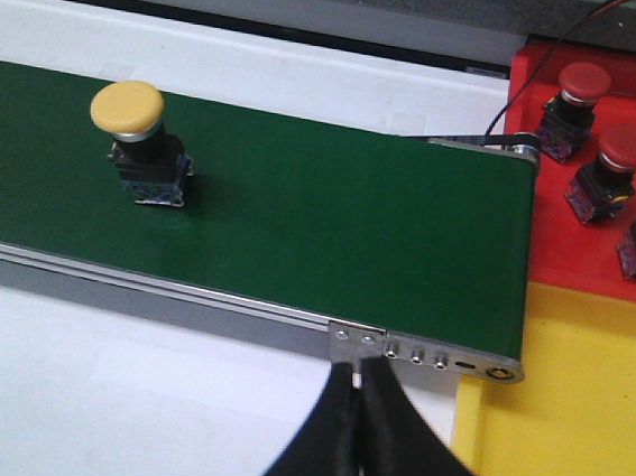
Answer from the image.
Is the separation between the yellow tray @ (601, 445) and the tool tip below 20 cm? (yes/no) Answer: No.
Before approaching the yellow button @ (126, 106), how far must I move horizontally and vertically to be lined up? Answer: Shift 12.8 cm left and 4.0 cm up.
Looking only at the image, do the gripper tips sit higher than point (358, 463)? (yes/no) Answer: Yes.
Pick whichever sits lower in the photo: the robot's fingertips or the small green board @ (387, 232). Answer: The robot's fingertips are lower in the photo.
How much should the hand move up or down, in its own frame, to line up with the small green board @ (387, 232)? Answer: Move the gripper 4.0 cm down.
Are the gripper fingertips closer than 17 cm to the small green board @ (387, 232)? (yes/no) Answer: No.
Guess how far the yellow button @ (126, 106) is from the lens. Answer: Roughly 29.9 cm.
